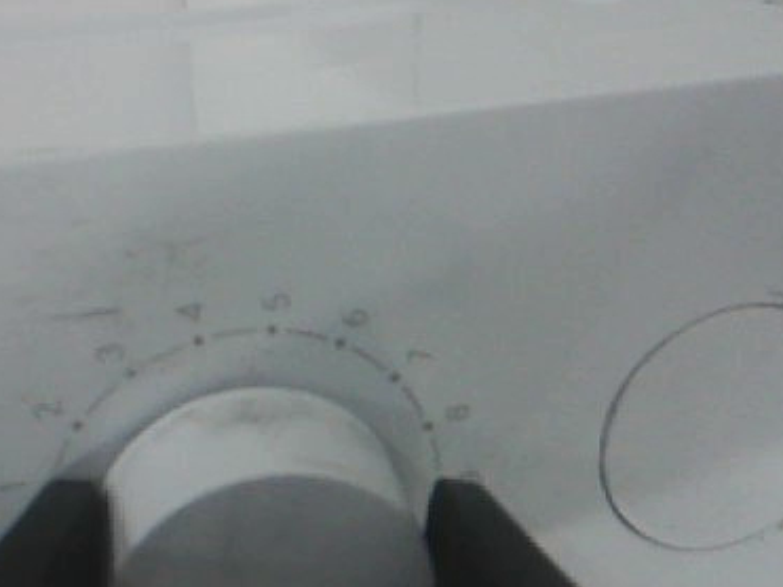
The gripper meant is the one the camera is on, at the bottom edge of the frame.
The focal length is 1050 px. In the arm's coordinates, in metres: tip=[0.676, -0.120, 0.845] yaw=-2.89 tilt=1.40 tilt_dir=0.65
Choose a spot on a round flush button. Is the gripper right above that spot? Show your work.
Round flush button: at (727, 425)
Where the gripper would land: (582, 516)
Error right in the picture ~ -0.006 m (measured in the arm's xy plane; from this camera angle, the point appears right of the landing spot)
Error up in the picture ~ 0.007 m
Picture right, in the arm's axes = (cos(yaw), sin(yaw)) = (cos(-2.89), sin(-2.89)) = (-0.969, -0.249)
Picture up, in the arm's axes = (-sin(yaw), cos(yaw)) = (0.249, -0.969)
Move = error right * picture right + error up * picture up = -0.006 * (-0.969, -0.249) + 0.007 * (0.249, -0.969) = (0.008, -0.005) m
Target = tip + move = (0.676, -0.120) + (0.008, -0.005) = (0.684, -0.125) m
Distance to move = sqrt(0.008**2 + (-0.005)**2) = 0.009 m
Lined up (within 0.02 m)? 0.009 < 0.02, so yes
